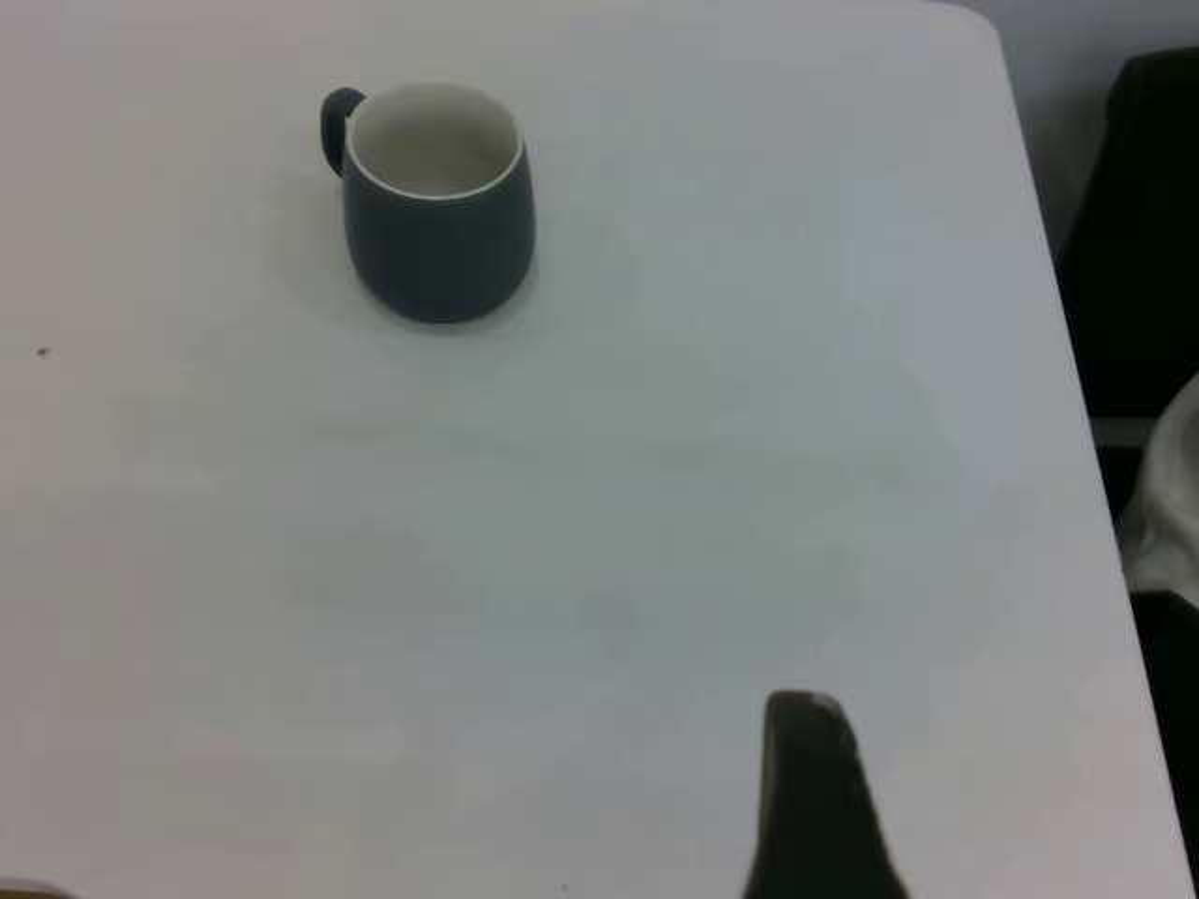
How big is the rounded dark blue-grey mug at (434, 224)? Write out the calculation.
Physical span ≈ 11.5 cm
Edge pixels: (415, 85), (449, 323)
Apparent span = √((449 − 415)² + (323 − 85)²) = 240 px
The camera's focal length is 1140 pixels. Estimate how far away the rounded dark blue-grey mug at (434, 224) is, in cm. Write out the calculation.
Distance = focal length × physical span / apparent span = 1140 × 11.5 / 240 = 54.6 cm
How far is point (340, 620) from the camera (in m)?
0.493
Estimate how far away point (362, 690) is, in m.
0.479
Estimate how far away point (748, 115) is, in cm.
66.3
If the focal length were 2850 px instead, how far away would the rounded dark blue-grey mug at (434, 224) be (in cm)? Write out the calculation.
Distance = focal length × physical span / apparent span = 2850 × 11.5 / 240 = 136.6 cm
